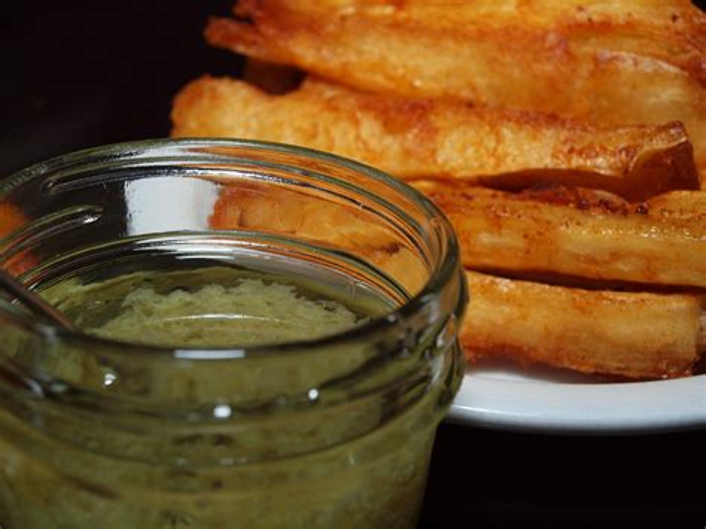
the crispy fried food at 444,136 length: 9.5 cm
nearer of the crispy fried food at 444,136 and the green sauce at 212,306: the green sauce
